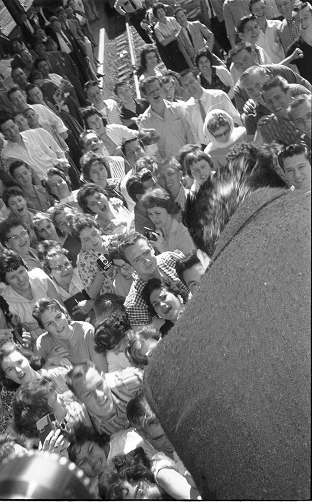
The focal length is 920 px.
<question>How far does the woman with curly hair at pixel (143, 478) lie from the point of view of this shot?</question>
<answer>About 4.63 m.</answer>
